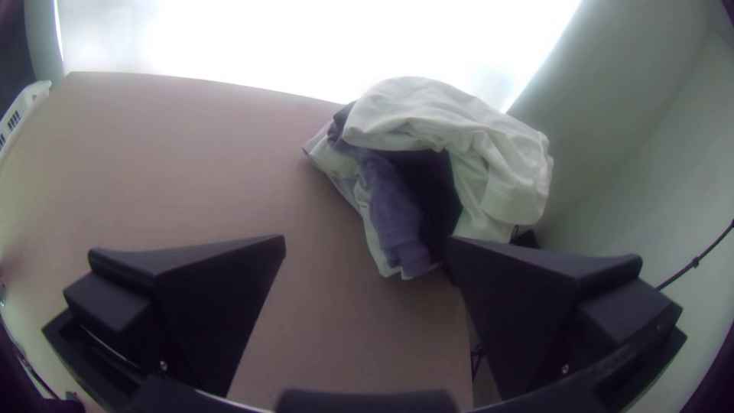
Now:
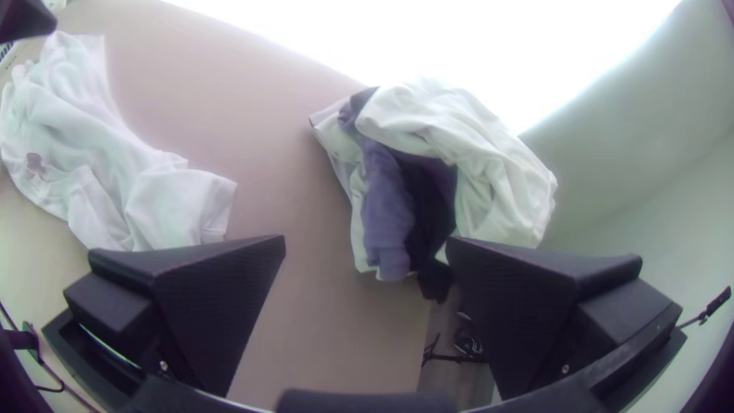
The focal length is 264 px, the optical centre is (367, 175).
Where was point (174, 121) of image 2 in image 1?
[178, 178]
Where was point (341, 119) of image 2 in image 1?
[331, 140]
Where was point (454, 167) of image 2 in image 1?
[444, 151]
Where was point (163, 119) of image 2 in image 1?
[167, 178]
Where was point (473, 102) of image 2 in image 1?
[447, 89]
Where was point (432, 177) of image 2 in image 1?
[427, 168]
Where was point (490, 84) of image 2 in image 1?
[465, 73]
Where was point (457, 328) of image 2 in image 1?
hidden
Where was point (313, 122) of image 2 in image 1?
[306, 150]
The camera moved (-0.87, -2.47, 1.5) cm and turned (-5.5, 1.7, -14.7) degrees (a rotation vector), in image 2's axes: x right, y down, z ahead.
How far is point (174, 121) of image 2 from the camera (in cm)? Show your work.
Match in image 1: (178, 178)
Lens distortion: too large to triangulate
Depth by eye ≈ 32.0 cm
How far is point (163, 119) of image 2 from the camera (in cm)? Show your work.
Match in image 1: (167, 178)
Lens distortion: too large to triangulate
Depth by eye ≈ 31.1 cm
